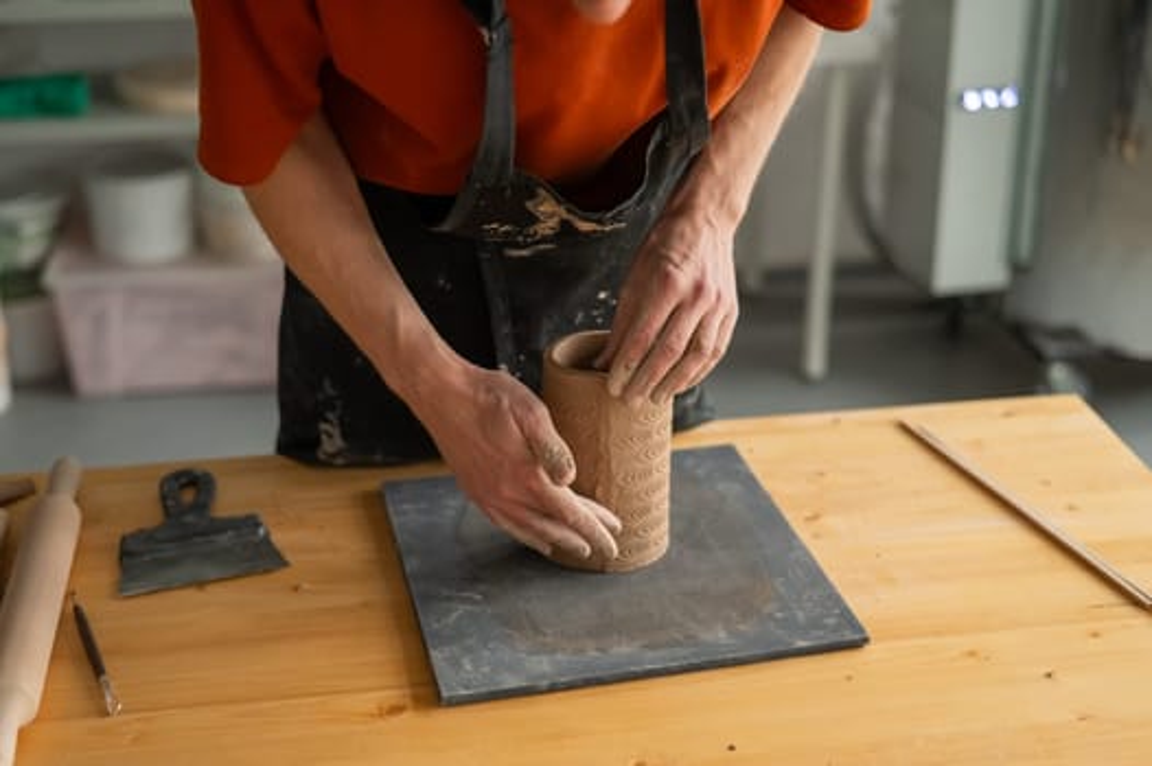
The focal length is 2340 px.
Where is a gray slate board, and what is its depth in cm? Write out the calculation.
Pixel: (612, 613)
Edges: (415, 596), (831, 583)
Span in pixels = sqrt((831 - 415)^2 + (596 - 583)^2) = 416 px
True span ≈ 30.8 cm
Distance from the camera = focal length * true span / span in pixels = 2340 * 30.8 / 416 = 173.2 cm
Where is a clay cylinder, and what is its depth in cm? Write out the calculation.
Pixel: (612, 451)
Edges: (570, 335), (649, 563)
Span in pixels = sqrt((649 - 570)^2 + (563 - 335)^2) = 241 px
True span ≈ 17.9 cm
Distance from the camera = focal length * true span / span in pixels = 2340 * 17.9 / 241 = 173.8 cm
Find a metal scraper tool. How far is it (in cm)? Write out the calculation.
Pixel: (193, 541)
Edges: (121, 552), (266, 530)
Span in pixels = sqrt((266 - 121)^2 + (552 - 530)^2) = 147 px
True span ≈ 11.3 cm
Distance from the camera = focal length * true span / span in pixels = 2340 * 11.3 / 147 = 179.9 cm
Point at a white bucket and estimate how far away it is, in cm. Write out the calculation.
Pixel: (141, 206)
Edges: (130, 154), (152, 263)
Span in pixels = sqrt((152 - 130)^2 + (263 - 154)^2) = 111 px
True span ≈ 17.0 cm
Distance from the camera = focal length * true span / span in pixels = 2340 * 17.0 / 111 = 358.4 cm
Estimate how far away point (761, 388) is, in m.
3.692
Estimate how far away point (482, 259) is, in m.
1.966
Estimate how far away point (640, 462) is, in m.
1.751
